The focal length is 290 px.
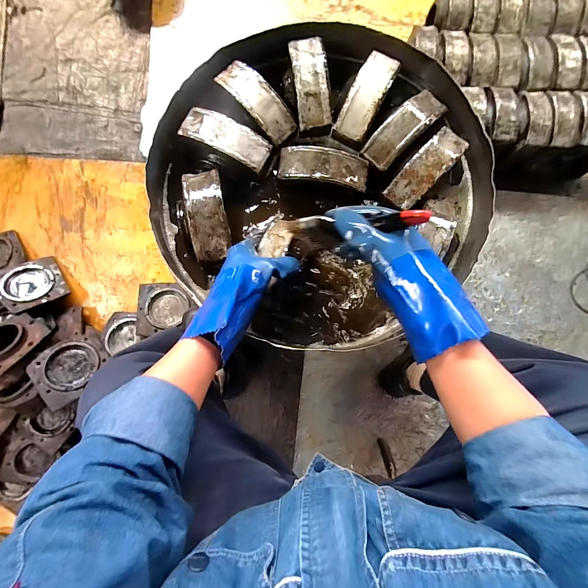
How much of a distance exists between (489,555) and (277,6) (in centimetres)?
148.3

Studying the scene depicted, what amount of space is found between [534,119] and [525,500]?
914 mm

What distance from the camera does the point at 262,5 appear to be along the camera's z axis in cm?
104.7

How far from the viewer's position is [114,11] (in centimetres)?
104.2

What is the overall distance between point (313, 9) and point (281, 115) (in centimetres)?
84.5

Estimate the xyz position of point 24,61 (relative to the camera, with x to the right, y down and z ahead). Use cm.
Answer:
(-96.2, -83.0, 104.1)

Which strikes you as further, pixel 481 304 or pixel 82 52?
pixel 82 52

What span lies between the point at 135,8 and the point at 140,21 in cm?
5.9

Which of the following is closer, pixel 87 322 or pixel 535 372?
pixel 535 372

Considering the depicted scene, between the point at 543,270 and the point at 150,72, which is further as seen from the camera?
the point at 150,72

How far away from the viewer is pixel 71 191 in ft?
3.131

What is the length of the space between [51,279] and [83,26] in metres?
0.918

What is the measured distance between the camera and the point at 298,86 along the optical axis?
0.514 meters

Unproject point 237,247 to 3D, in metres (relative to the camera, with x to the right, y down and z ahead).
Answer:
(-0.090, -0.074, 0.463)

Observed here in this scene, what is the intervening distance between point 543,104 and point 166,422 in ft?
3.605

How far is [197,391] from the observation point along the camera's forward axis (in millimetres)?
349

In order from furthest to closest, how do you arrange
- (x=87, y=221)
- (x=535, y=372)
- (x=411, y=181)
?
1. (x=87, y=221)
2. (x=411, y=181)
3. (x=535, y=372)

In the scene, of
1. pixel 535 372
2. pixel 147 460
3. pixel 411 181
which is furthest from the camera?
pixel 411 181

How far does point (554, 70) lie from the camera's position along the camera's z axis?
30.41 inches

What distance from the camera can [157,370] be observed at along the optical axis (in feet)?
1.100

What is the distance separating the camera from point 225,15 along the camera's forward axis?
1047 millimetres

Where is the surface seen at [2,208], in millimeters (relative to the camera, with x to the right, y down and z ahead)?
(-990, -289, 989)

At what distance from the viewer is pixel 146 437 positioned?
0.280m
